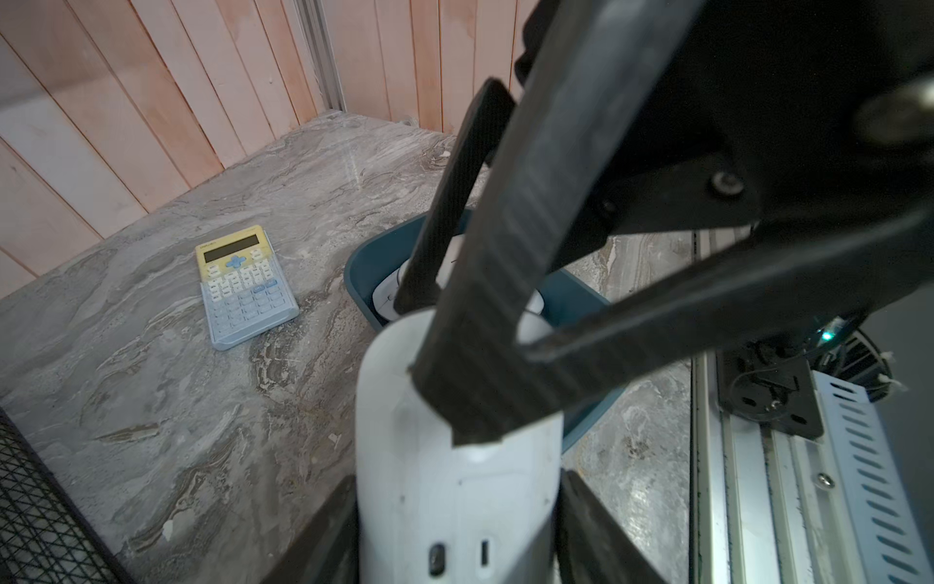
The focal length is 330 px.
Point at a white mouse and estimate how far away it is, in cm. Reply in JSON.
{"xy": [455, 505], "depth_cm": 7.3}
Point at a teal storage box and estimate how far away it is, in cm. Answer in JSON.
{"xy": [374, 262], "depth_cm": 33.1}
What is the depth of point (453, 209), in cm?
10.5
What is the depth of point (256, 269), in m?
0.370
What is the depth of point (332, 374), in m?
0.305
